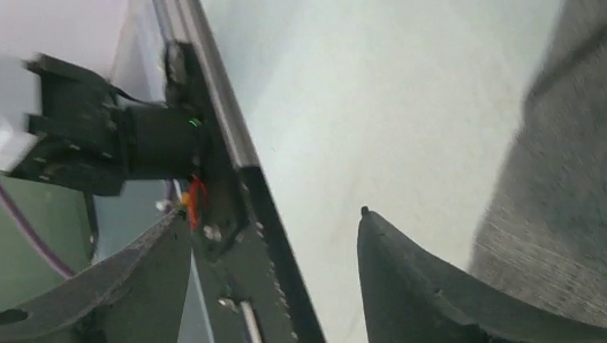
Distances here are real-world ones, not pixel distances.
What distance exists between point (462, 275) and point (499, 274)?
11.0 centimetres

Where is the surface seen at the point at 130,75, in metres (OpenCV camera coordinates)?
(-0.226, -0.126, 0.635)

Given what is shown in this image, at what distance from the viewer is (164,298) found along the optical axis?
110mm

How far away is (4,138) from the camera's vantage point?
0.301 meters

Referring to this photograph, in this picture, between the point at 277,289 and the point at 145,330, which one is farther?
the point at 277,289

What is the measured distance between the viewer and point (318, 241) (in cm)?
29.5

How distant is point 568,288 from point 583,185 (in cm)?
3.5

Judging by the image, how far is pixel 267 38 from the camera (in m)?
0.345

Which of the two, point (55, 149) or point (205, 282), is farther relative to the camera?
point (205, 282)

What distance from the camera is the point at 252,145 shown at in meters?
0.373

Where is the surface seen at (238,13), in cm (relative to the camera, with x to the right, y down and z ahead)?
(-5.1, -12.3, 38.2)

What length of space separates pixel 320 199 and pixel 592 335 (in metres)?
0.231

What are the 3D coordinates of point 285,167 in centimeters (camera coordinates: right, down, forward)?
(-1.3, -0.3, 32.6)

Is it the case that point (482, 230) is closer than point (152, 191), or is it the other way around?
point (482, 230)

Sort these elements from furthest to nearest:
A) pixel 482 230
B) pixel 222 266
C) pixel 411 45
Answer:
pixel 222 266 > pixel 411 45 > pixel 482 230

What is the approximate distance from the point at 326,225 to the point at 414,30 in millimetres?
118

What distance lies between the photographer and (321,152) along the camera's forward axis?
0.292 meters

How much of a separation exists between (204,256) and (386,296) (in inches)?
12.97

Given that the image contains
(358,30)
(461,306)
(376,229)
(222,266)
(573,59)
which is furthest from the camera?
(222,266)

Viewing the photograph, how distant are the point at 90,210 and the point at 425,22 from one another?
76.9 cm

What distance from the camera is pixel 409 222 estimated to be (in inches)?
9.24

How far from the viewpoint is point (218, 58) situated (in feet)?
1.389

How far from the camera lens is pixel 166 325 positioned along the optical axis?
4.42 inches
